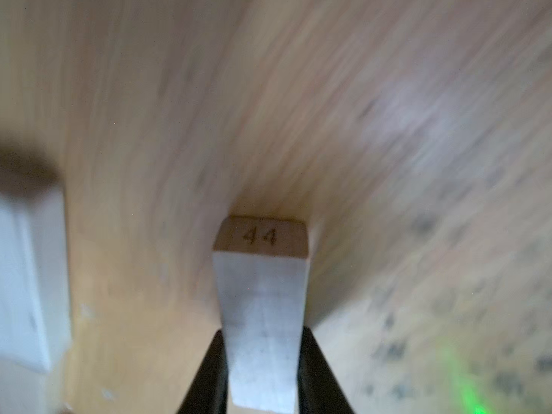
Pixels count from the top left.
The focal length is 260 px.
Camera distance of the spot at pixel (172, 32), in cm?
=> 5.2
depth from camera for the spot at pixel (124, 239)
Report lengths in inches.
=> 3.3
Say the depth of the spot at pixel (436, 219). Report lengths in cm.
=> 7.0
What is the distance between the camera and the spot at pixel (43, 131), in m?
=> 0.066
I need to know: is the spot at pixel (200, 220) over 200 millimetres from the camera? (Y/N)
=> N
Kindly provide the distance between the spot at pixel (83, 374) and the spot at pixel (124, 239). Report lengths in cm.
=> 11.0
